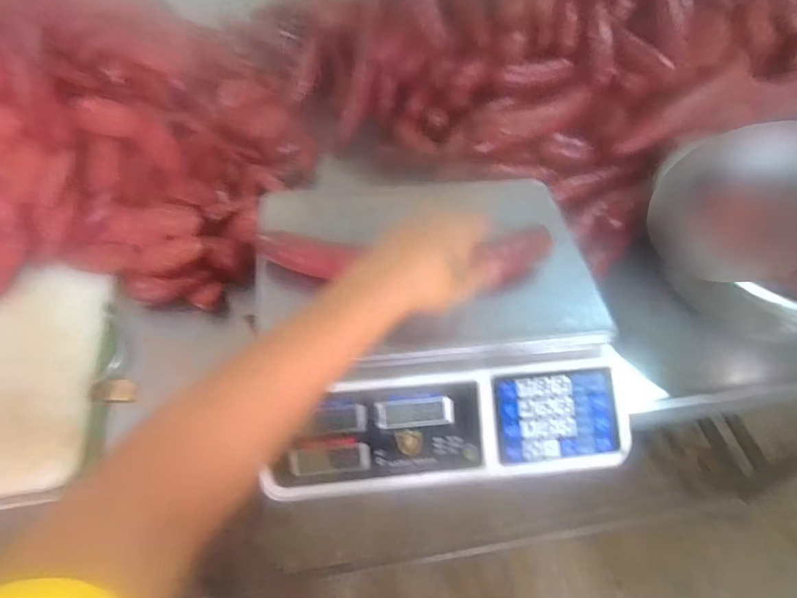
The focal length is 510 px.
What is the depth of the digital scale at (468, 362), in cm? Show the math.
Endpoints: (254, 326), (615, 326)
Actual span ≈ 34.0 cm
Span in the image = 615 − 254 = 361 px
Depth = focal length × actual span / span in the image = 510 × 34.0 / 361 = 48.0 cm
